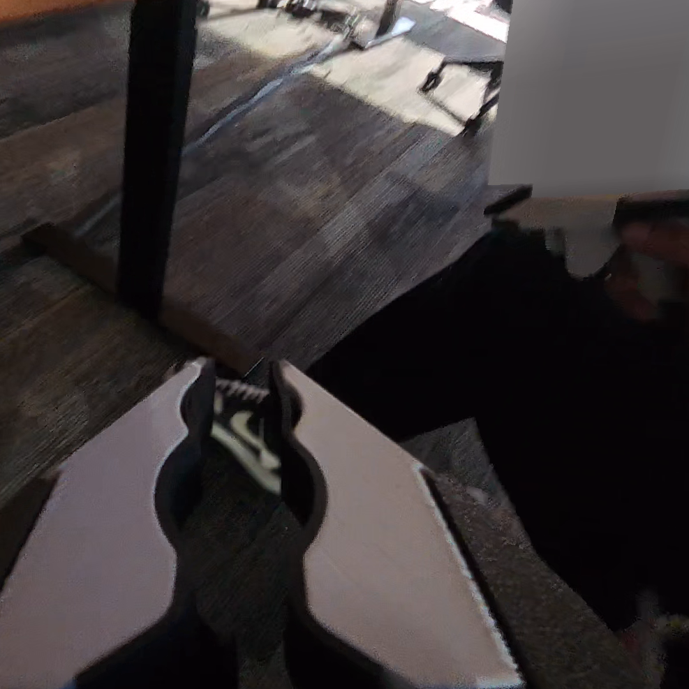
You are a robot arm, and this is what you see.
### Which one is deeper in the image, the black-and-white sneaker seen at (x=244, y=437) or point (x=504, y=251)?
The black-and-white sneaker seen at (x=244, y=437).

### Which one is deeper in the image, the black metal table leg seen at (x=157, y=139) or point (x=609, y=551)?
The black metal table leg seen at (x=157, y=139).

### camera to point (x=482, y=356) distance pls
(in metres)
0.43 m.

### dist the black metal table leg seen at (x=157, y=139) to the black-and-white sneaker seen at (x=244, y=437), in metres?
0.47 m.

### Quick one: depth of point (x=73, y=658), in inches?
2 in.

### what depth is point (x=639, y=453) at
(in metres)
0.36 m.

